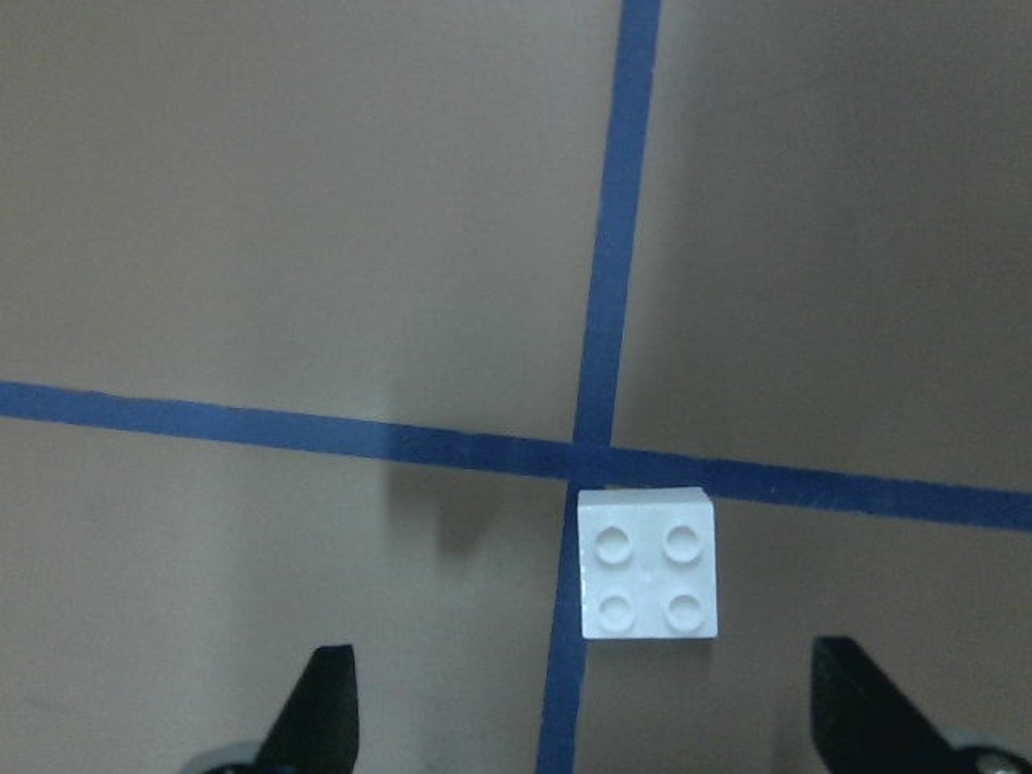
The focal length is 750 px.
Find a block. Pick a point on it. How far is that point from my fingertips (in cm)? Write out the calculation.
Where the fingertips would meet: pixel (578, 658), depth ~ 16.0 cm
Block: pixel (647, 539), depth ~ 14.7 cm
Ahead = object depth - fingertip depth = 14.7 - 16.0 = -1.3 cm
Right of the fingertips ~ 1.2 cm
Down from the fingertips ~ -2.8 cm
Distance = sqrt(ahead**2 + right**2 + down**2) = sqrt((-1.3)**2 + 1.2**2 + (-2.8)**2) = 3.3 cm
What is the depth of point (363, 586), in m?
0.189
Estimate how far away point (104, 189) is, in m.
0.188
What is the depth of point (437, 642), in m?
0.189
